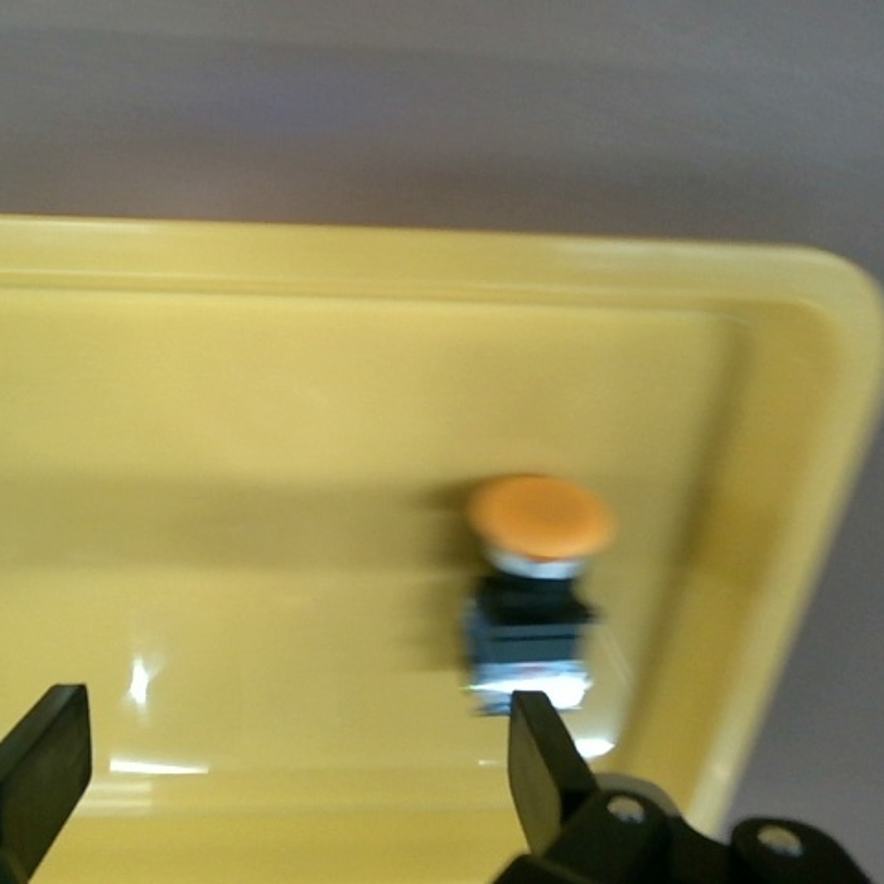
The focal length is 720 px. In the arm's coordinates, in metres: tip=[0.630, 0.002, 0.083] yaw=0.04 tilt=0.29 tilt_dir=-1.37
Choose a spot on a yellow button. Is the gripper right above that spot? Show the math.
Yellow button: at (535, 581)
Going straight down, the gripper lands at: (307, 524)
Gap right in the picture ≈ 0.071 m
Gap up in the picture ≈ -0.007 m
Picture right, in the arm's axes = (cos(yaw), sin(yaw)) = (cos(0.04), sin(0.04)) = (0.999, 0.040)
Picture up, in the arm's axes = (-sin(yaw), cos(yaw)) = (-0.040, 0.999)
Move = gap right × picture right + gap up × picture up = 0.071 × (0.999, 0.040) + (-0.007) × (-0.040, 0.999) = (0.071, -0.004) m
New position = tip + move = (0.630, 0.002) + (0.071, -0.004) = (0.701, -0.002) m
Distance to move = √(0.071² + (-0.004)²) = 0.071 m
Lined up (within 0.02 m)? 0.071 ≥ 0.02, so no
